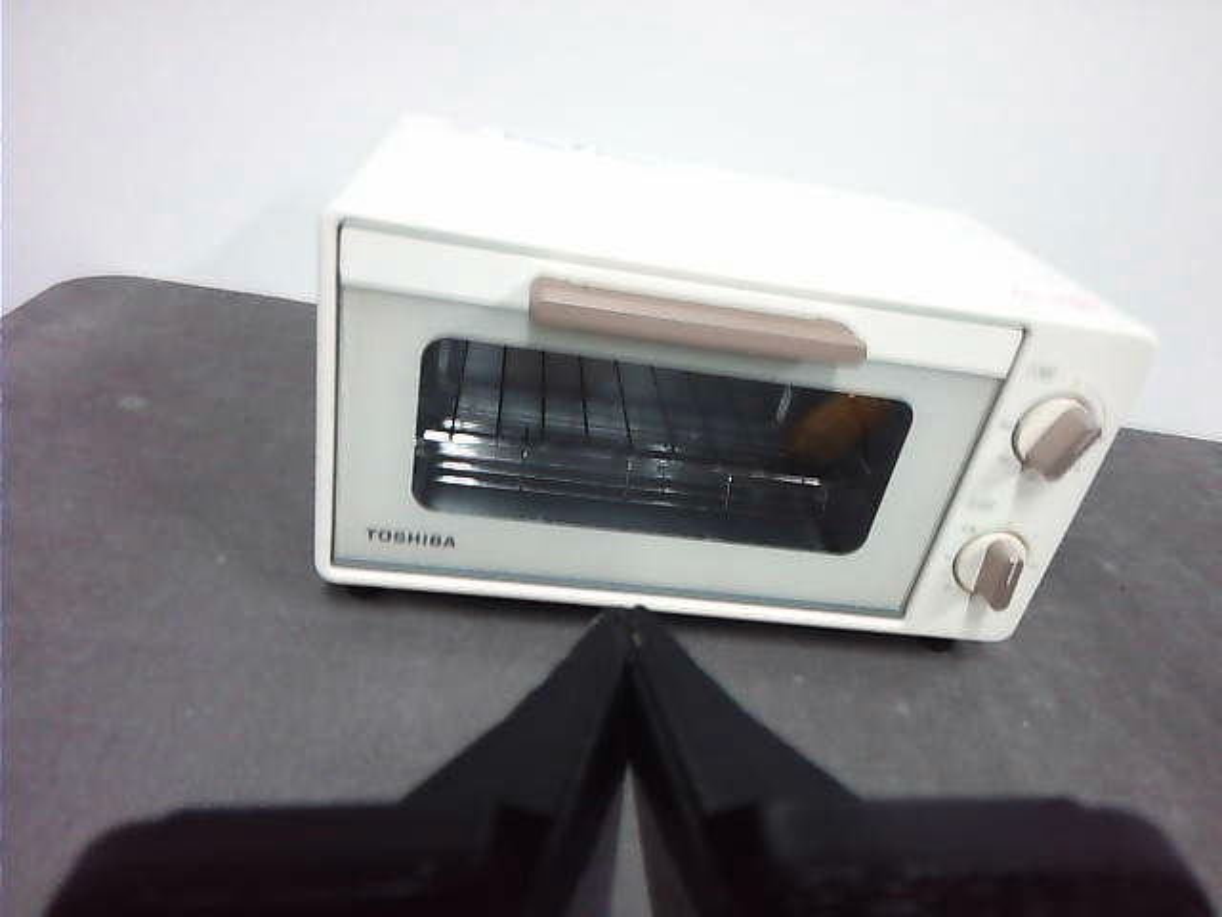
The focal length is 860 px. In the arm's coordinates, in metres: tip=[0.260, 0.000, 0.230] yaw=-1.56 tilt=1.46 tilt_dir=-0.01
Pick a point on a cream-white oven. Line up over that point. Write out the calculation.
Cream-white oven: pixel (676, 354)
Where the gripper would land: below the image
Gap right in the image ≈ 0.029 m
Gap up in the image ≈ 0.249 m
Image right, in the arm's axes = (cos(yaw), sin(yaw)) = (cos(-1.56), sin(-1.56)) = (0.011, -1.000)
Image up, in the arm's axes = (-sin(yaw), cos(yaw)) = (1.000, 0.011)
Move = gap right × image right + gap up × image up = 0.029 × (0.011, -1.000) + 0.249 × (1.000, 0.011) = (0.249, -0.026) m
Goal = tip + move = (0.260, 0.000) + (0.249, -0.026) = (0.509, -0.026) m
Length of the move = √(0.249² + (-0.026)²) = 0.250 m
Already lined up (within 0.02 m)? 0.250 ≥ 0.02, so no
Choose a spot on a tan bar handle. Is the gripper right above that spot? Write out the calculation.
Tan bar handle: pixel (562, 304)
Where the gripper would land: below the image
Gap right in the image ≈ -0.022 m
Gap up in the image ≈ 0.229 m
Image right, in the arm's axes = (cos(yaw), sin(yaw)) = (cos(-1.56), sin(-1.56)) = (0.011, -1.000)
Image up, in the arm's axes = (-sin(yaw), cos(yaw)) = (1.000, 0.011)
Move = gap right × image right + gap up × image up = -0.022 × (0.011, -1.000) + 0.229 × (1.000, 0.011) = (0.229, 0.025) m
Goal = tip + move = (0.260, 0.000) + (0.229, 0.025) = (0.489, 0.025) m
Length of the move = √(0.229² + 0.025²) = 0.230 m
Lined up (within 0.02 m)? 0.230 ≥ 0.02, so no
